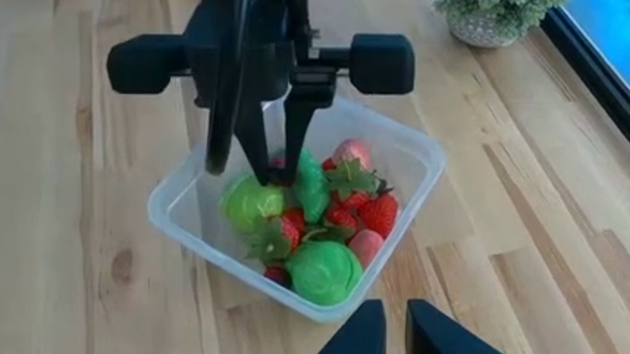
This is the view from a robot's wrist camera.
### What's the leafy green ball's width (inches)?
2.0

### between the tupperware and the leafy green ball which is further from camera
tupperware

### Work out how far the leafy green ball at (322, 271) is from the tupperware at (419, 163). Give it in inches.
4.9

